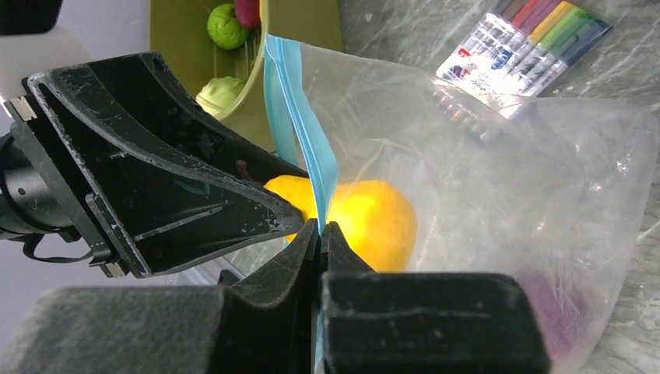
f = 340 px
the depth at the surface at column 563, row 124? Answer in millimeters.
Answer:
Approximately 294 mm.
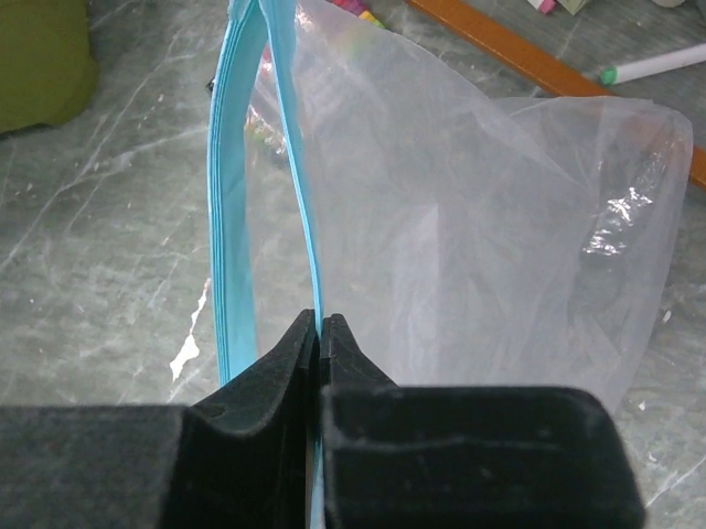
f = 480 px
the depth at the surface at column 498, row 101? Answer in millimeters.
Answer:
Approximately 359 mm.
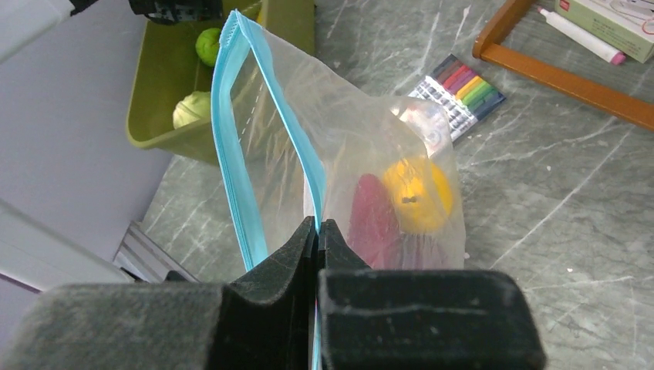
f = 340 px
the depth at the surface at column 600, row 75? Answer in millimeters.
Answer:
Approximately 359 mm.
